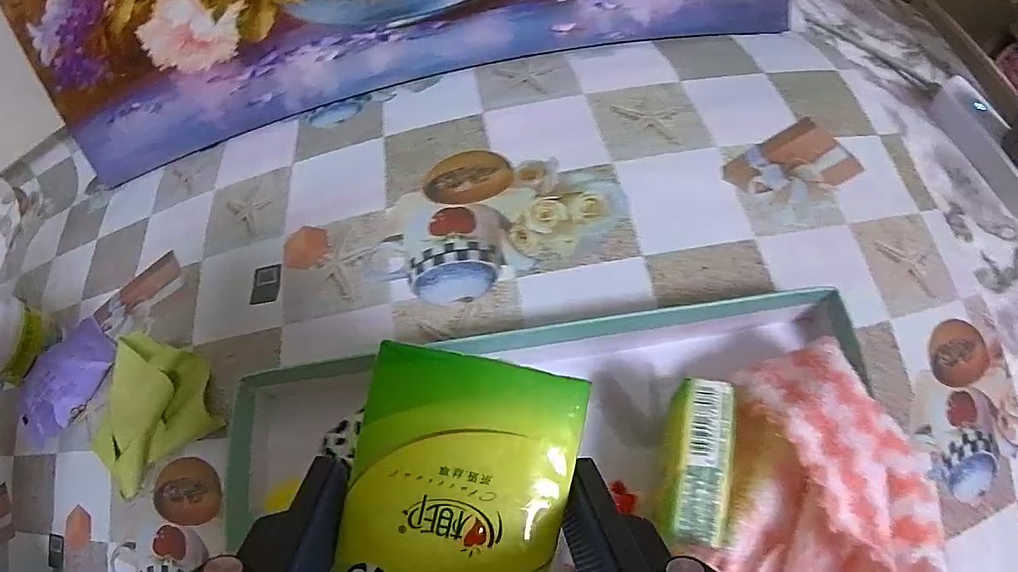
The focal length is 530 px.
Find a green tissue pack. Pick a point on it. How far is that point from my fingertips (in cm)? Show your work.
Where the fingertips would meet: pixel (451, 474), depth ≈ 12.9 cm
Green tissue pack: pixel (469, 447), depth ≈ 10.5 cm
Forward = object depth - fingertip depth = 10.5 - 12.9 = -2.4 cm
Right of the fingertips ≈ 0.3 cm
Down from the fingertips ≈ -1.3 cm
Straight-line distance = sqrt(forward^2 + right^2 + down^2) = sqrt((-2.4)^2 + 0.3^2 + (-1.3)^2) = 2.7 cm
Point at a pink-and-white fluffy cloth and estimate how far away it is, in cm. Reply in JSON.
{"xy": [840, 505], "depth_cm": 13.7}
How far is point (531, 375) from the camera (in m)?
0.11
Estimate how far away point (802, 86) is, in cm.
27.3
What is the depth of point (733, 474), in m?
0.17
